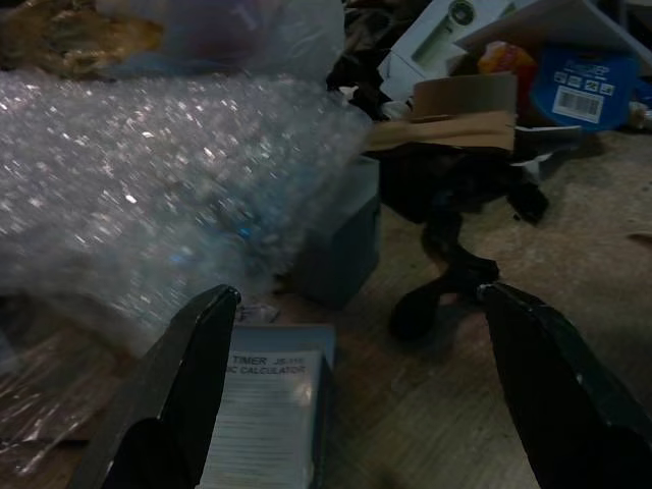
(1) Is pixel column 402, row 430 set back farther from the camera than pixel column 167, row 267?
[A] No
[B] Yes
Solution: [B] Yes
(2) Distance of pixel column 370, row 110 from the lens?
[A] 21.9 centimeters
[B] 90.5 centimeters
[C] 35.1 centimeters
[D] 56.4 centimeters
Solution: [C] 35.1 centimeters
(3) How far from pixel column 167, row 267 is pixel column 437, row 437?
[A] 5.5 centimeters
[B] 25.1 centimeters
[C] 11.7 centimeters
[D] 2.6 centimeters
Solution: [C] 11.7 centimeters
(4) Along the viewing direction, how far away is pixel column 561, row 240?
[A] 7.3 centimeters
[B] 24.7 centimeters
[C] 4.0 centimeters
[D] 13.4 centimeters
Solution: [B] 24.7 centimeters
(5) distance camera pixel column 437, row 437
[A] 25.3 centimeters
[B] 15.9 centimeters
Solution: [B] 15.9 centimeters
